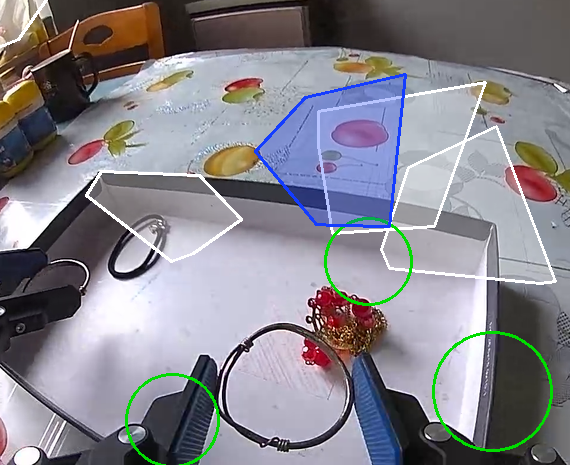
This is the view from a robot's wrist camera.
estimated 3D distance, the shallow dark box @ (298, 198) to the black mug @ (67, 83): 52.1 cm
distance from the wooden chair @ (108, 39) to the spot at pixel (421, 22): 102.5 cm
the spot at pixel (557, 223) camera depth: 22.5 cm
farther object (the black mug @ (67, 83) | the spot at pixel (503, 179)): The black mug @ (67, 83)
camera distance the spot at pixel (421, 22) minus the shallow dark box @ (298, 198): 88.1 cm
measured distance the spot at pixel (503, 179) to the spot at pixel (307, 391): 23.9 cm
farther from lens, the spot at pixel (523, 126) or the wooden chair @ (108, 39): The wooden chair @ (108, 39)
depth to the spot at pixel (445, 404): 14.7 cm
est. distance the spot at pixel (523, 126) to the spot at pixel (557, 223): 16.9 cm
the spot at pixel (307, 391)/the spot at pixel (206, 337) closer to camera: The spot at pixel (307, 391)
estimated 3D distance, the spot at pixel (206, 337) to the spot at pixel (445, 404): 13.1 cm
